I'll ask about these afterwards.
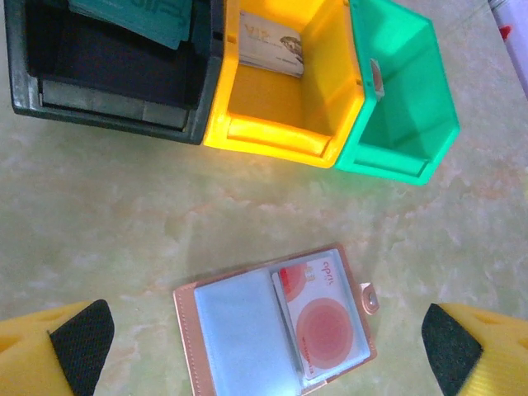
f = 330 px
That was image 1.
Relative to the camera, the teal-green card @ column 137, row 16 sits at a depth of 27.5 centimeters.
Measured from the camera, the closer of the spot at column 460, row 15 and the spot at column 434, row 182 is the spot at column 434, row 182.
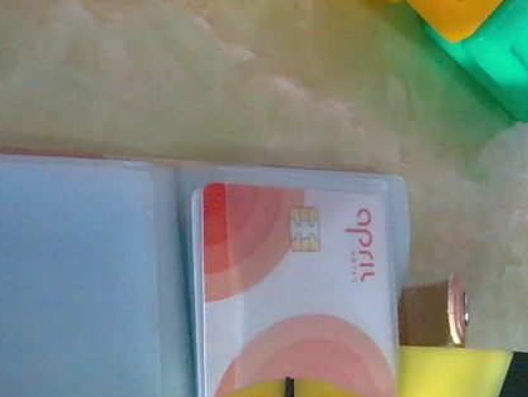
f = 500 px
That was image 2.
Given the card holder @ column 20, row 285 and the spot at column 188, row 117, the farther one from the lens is the spot at column 188, row 117.
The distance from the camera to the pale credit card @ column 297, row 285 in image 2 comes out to 12.3 centimeters.
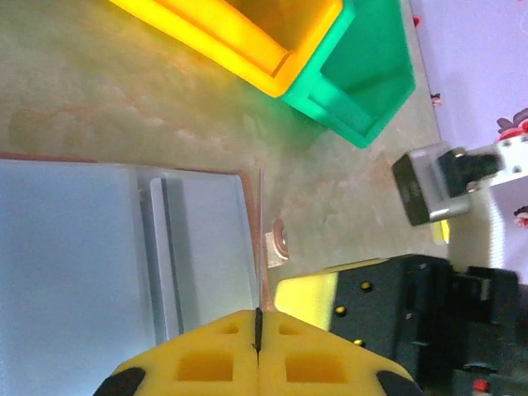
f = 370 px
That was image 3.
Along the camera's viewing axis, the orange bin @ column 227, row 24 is 19.4 centimeters out.
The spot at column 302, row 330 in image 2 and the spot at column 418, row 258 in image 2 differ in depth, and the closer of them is the spot at column 302, row 330 in image 2.
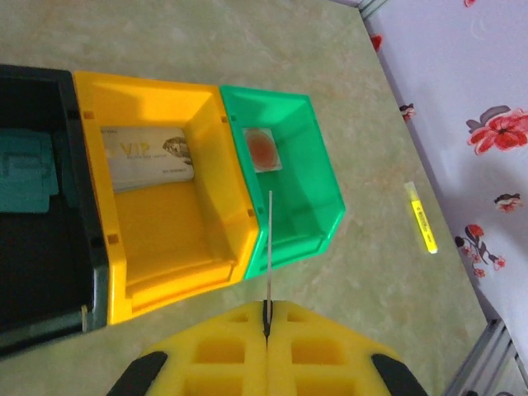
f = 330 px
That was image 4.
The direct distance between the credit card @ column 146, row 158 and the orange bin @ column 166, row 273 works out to 11.1 centimeters.
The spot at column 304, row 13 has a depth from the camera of 56.5 centimeters.
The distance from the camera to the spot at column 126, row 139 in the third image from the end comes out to 11.9 centimeters.
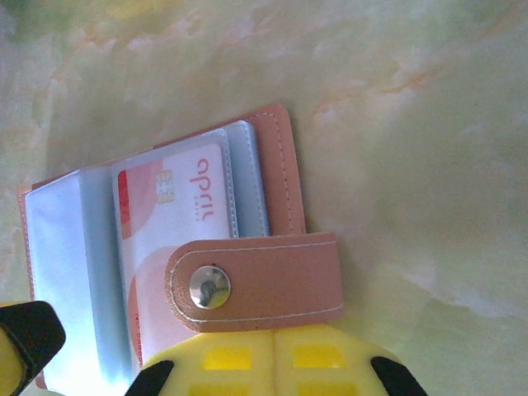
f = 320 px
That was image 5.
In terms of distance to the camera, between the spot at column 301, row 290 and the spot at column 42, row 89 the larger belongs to the spot at column 42, row 89.
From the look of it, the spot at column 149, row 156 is 11.9 centimeters from the camera.
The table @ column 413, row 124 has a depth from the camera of 8.3 centimeters.
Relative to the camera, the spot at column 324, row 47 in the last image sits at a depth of 9.5 centimeters.
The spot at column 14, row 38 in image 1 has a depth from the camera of 17.8 centimeters.
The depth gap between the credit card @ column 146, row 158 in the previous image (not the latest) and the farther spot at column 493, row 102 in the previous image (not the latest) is 29.3 centimeters.
